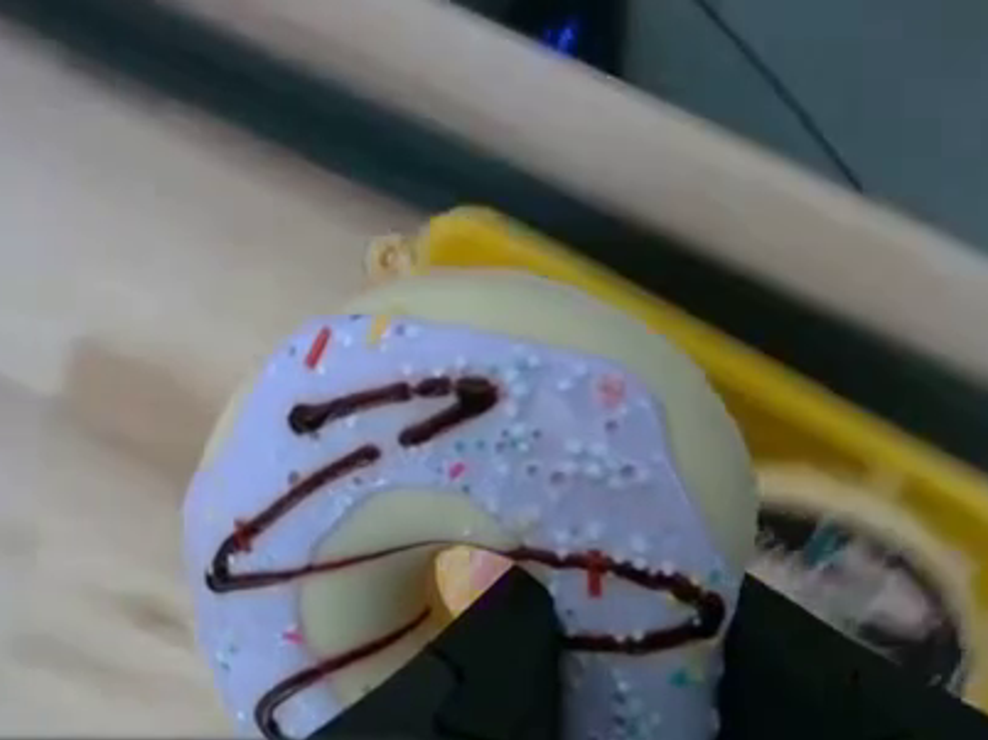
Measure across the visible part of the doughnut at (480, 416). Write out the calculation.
Real size ≈ 6.6 cm
Opposite edges: (186, 530), (734, 603)
Size in pixels = √((734 − 186)² + (603 − 530)²) = 553 px
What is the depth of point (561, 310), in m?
0.09
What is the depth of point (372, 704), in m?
0.06
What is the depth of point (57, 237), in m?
0.22
